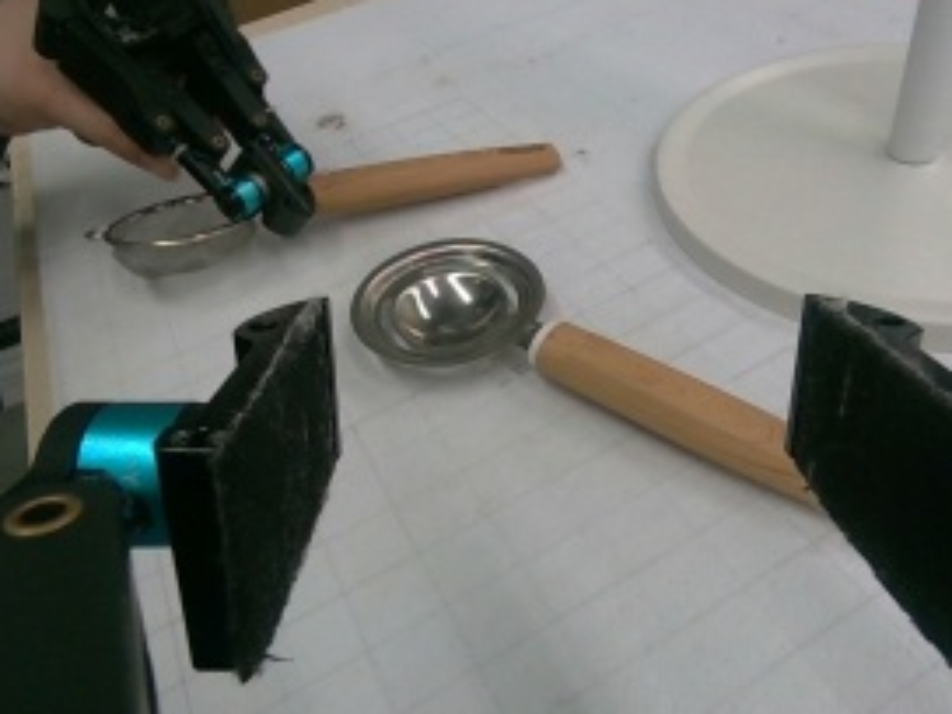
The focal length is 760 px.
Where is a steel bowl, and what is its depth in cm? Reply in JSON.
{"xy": [173, 236], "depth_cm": 35.6}
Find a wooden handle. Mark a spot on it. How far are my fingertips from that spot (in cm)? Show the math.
Where the fingertips would meet: at (547, 364), depth ≈ 11.2 cm
Wooden handle: at (712, 421), depth ≈ 22.2 cm
Forward = object depth - fingertip depth = 22.2 - 11.2 = 11.0 cm
Right of the fingertips ≈ 5.7 cm
Down from the fingertips ≈ 2.3 cm
Straight-line distance = √(forward² + right² + down²) = √(11.0² + 5.7² + 2.3²) = 12.6 cm
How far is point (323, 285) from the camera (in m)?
0.327
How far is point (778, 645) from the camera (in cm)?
18.9
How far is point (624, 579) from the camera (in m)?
0.208
